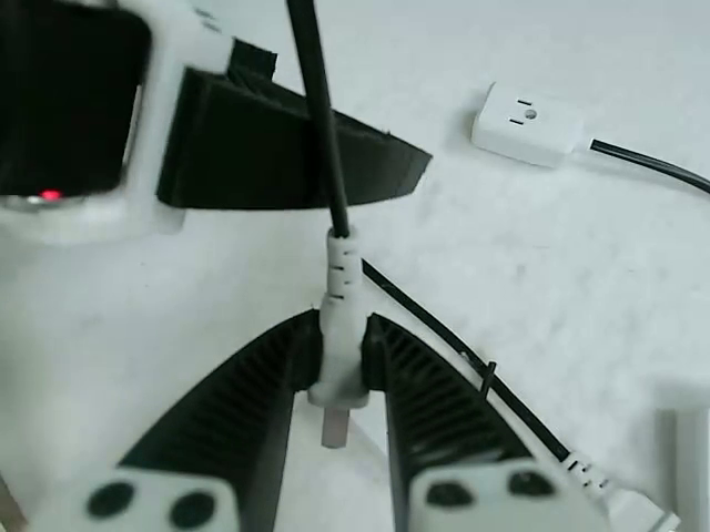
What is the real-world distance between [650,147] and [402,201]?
13.5 cm

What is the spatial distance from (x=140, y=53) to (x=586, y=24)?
316 mm

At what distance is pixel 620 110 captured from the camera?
279 millimetres

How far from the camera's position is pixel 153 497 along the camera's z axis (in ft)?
0.239

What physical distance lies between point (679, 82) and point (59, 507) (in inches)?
13.31

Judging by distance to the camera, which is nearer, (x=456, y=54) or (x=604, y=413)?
(x=604, y=413)

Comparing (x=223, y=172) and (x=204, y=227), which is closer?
(x=223, y=172)

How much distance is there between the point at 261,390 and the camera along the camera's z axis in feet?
0.336

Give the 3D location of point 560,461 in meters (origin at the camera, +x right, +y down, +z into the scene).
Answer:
(0.076, 0.077, 0.198)

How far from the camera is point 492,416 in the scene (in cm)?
9.4

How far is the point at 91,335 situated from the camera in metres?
0.243

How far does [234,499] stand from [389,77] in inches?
10.84

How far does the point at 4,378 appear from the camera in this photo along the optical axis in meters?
0.236

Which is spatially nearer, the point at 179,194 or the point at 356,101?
the point at 179,194

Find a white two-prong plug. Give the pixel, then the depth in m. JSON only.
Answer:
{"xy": [338, 266], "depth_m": 0.120}

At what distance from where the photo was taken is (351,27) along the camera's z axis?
325 millimetres

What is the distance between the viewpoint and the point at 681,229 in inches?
9.61

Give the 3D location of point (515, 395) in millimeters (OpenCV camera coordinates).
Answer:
(63, 55, 213)
